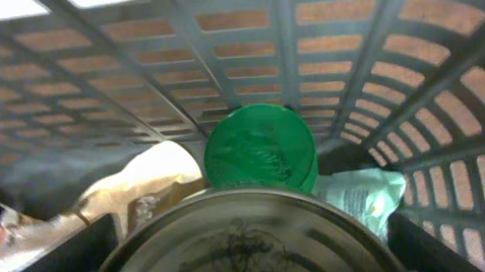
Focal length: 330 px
<question>Does the ray from the fingers go within 1.4 cm of the green lid? Answer in JSON.</question>
<answer>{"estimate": false}</answer>
<question>How far must you still advance to be level with the green lid in centimetres? Round it. Answer in JSON.</question>
<answer>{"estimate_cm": 9}</answer>
